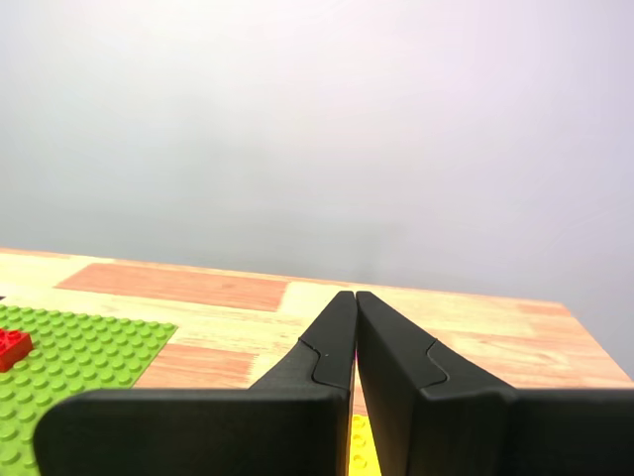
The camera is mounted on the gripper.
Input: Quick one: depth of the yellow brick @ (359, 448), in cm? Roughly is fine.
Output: 29 cm
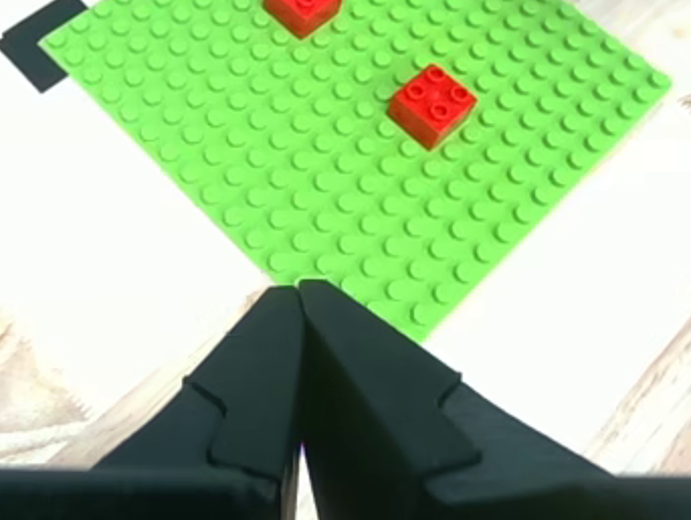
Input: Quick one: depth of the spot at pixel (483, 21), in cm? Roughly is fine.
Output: 47 cm
